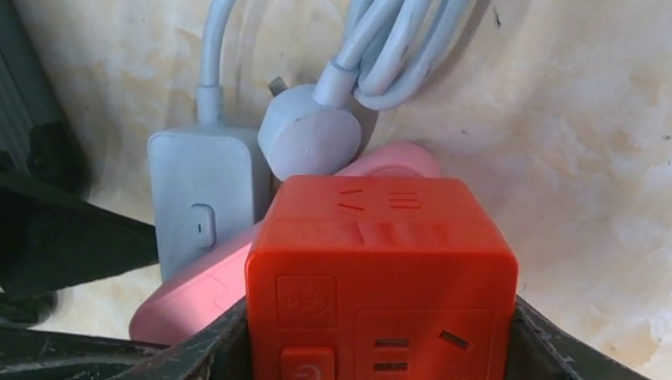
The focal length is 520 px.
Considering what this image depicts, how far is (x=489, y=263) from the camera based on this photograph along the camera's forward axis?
0.105 m

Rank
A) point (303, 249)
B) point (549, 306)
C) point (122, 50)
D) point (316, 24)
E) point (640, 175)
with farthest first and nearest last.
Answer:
point (122, 50), point (316, 24), point (549, 306), point (640, 175), point (303, 249)

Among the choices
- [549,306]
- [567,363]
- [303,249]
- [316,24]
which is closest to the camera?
[567,363]

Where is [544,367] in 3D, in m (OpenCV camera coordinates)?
(0.038, 0.032, 0.088)

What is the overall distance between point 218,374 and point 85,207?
161mm

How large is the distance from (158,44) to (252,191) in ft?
0.305

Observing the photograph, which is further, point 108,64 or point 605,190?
point 108,64

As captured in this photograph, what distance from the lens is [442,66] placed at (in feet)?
0.606

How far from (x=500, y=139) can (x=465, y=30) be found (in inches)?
1.54

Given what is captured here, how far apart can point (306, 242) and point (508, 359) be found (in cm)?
5.3

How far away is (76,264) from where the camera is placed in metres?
0.241

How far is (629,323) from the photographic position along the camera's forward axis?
0.170 m

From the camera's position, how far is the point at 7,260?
0.759ft

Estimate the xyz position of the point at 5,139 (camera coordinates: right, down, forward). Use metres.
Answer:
(-0.151, -0.023, 0.260)

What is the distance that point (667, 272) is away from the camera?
6.29 inches

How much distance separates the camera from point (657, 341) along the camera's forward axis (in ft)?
0.545

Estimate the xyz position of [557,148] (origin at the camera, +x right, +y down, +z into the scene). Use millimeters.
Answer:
(76, -14, 170)

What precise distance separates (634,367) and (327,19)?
173 millimetres

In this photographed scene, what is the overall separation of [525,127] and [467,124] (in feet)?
0.068

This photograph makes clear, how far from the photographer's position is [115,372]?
177 mm

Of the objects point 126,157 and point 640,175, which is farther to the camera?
point 126,157

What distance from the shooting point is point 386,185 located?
0.145 meters

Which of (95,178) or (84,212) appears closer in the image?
(84,212)
